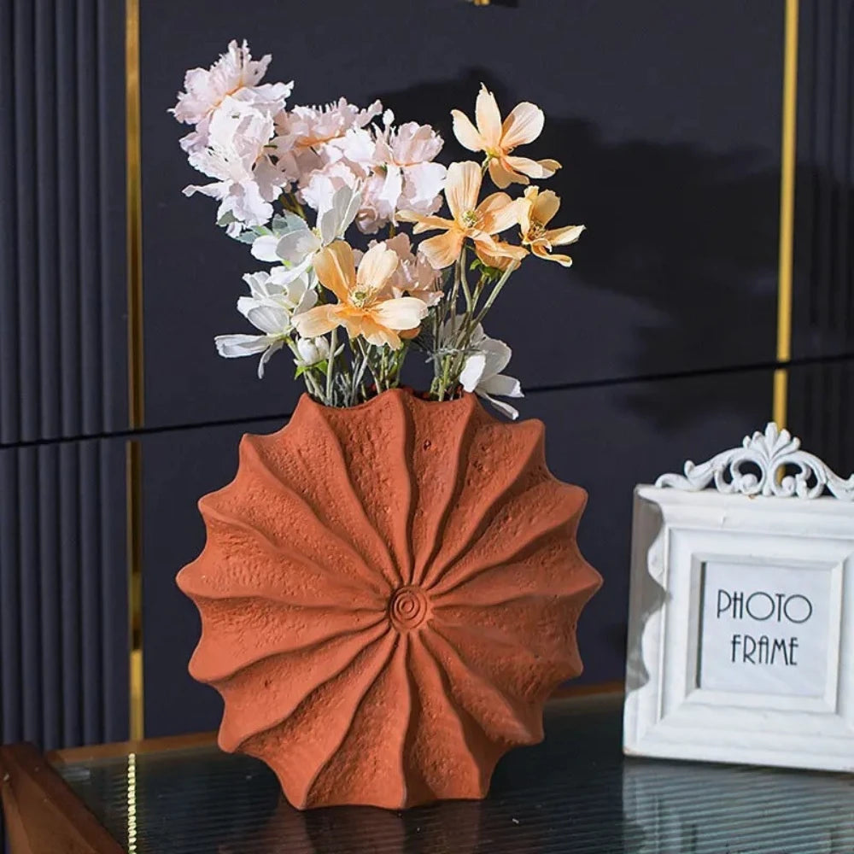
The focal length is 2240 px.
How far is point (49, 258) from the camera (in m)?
1.420
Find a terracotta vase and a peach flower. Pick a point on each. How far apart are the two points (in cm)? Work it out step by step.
Terracotta vase: at (389, 598), depth ≈ 126.3 cm
Peach flower: at (360, 298), depth ≈ 125.7 cm
Difference in the image plane ≈ 17.0 cm
Depth difference = 126.3 - 125.7 = 0.6 cm
Straight-line distance = √(difference in the image plane² + depth difference²) = √(17.0² + 0.6²) = 17.0 cm
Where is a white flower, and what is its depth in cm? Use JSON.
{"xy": [238, 165], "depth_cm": 127.7}
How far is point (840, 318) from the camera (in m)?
1.592
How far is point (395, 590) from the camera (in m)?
1.266
